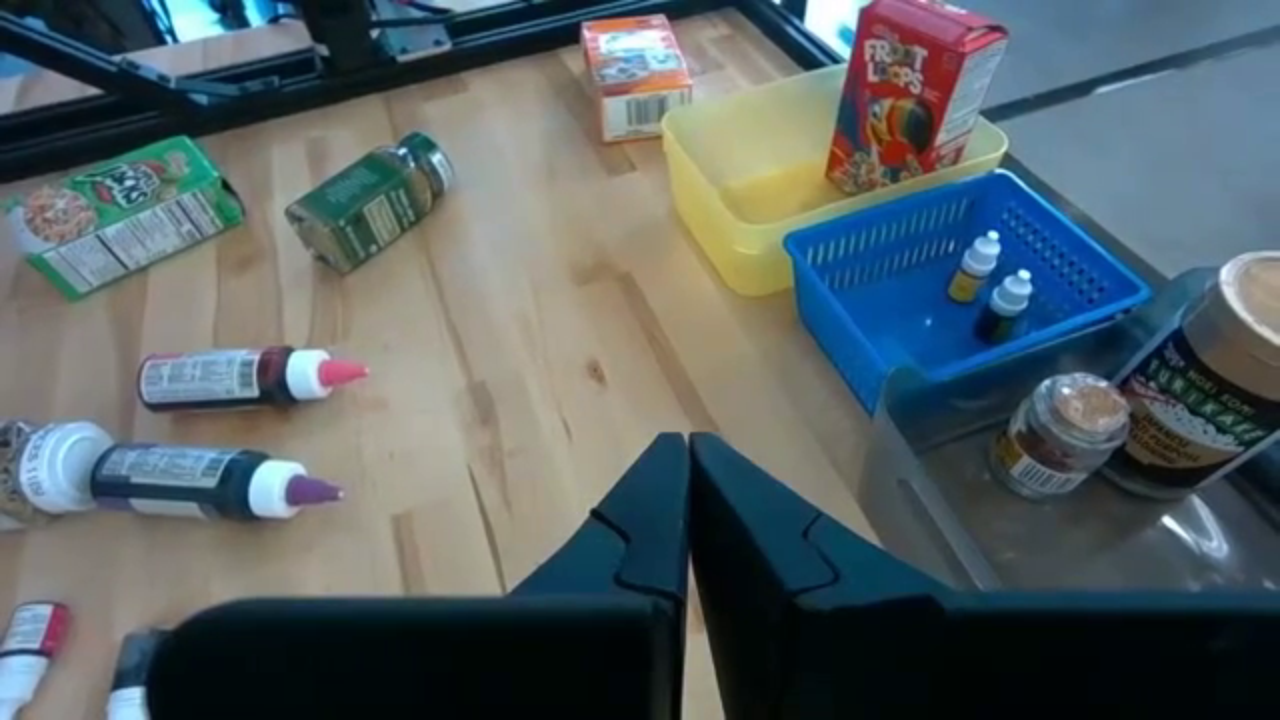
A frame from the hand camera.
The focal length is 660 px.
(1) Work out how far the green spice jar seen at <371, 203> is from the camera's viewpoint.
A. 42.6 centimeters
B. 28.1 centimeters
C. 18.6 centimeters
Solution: A
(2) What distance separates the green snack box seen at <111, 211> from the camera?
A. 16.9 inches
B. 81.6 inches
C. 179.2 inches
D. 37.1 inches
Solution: A
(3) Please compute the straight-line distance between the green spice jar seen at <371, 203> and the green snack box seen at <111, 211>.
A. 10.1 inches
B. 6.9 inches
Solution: B
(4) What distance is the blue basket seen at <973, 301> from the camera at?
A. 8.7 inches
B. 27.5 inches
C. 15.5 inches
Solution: C
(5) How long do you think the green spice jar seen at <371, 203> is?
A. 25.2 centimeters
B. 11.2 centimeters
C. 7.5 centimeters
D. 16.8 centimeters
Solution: B
